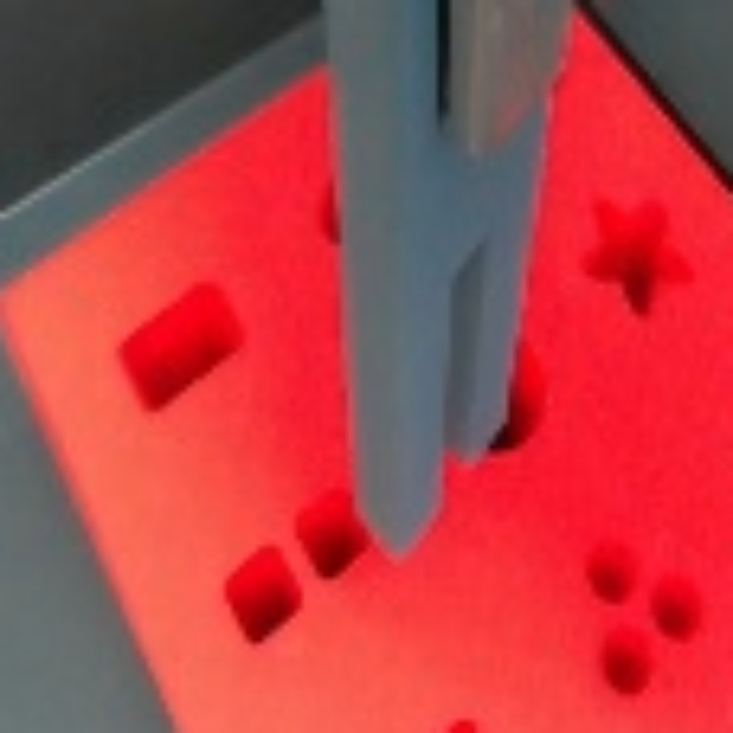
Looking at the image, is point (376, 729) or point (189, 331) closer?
point (376, 729)

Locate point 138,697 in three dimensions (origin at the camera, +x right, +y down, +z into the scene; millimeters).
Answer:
(-75, 81, 338)

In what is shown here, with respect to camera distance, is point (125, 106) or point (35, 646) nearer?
point (35, 646)

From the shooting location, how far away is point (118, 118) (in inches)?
16.55

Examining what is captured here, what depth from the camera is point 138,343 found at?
33.5 centimetres

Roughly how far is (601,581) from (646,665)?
0.027 metres

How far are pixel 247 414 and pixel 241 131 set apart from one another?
0.285 feet

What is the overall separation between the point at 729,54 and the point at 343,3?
0.328 metres

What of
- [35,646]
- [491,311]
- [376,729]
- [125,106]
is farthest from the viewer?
[125,106]

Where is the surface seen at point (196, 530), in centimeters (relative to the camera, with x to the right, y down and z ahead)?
(-5.1, 3.6, 30.7)

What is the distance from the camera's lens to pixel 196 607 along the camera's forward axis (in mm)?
298

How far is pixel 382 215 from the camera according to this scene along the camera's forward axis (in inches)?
5.98

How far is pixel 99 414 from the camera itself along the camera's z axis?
321 millimetres

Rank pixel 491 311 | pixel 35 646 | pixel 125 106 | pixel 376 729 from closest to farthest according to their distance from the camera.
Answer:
pixel 491 311 → pixel 376 729 → pixel 35 646 → pixel 125 106

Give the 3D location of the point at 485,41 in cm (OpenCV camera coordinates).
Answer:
(1.5, -3.0, 12.3)

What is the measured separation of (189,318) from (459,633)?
4.83 inches

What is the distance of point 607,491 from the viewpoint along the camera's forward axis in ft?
1.023

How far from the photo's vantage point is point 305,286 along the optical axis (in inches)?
13.35

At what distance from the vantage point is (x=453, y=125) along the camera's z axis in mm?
141

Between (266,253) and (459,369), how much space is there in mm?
149

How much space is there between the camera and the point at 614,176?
14.03 inches

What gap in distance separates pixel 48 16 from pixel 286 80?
0.341 feet
